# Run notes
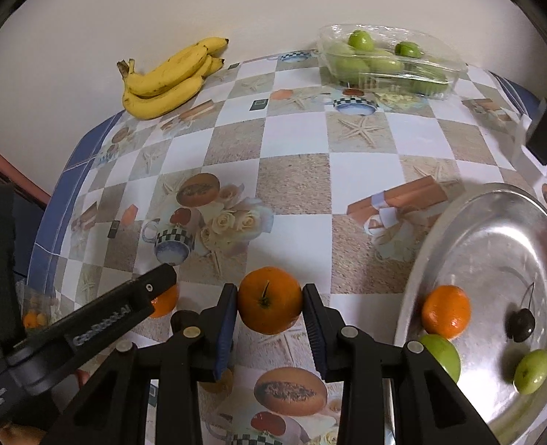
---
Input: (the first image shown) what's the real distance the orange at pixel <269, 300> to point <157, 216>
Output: 0.176 m
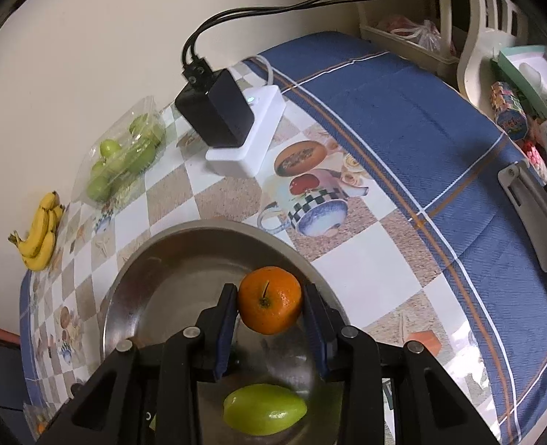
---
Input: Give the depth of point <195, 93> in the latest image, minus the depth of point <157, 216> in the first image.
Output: -0.079 m
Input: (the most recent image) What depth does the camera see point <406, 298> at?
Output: 0.131 m
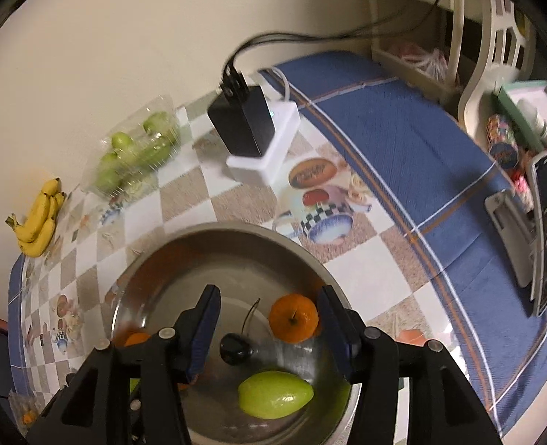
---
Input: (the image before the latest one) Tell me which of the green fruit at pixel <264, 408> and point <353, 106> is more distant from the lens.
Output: Point <353, 106>
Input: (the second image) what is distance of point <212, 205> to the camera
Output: 0.217 m
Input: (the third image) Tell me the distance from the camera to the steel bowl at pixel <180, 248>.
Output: 0.199 m
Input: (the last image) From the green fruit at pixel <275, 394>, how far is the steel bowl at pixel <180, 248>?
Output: 0.150 m
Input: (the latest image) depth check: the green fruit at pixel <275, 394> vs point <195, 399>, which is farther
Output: Point <195, 399>
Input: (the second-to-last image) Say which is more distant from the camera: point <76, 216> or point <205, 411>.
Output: Point <76, 216>
